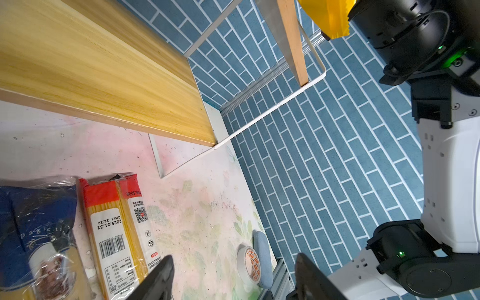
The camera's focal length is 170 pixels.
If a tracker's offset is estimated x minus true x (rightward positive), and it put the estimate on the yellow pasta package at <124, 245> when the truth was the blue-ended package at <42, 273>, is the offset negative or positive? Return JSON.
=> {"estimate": "positive"}
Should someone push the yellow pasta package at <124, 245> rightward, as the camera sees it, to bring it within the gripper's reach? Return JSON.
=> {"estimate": "yes"}
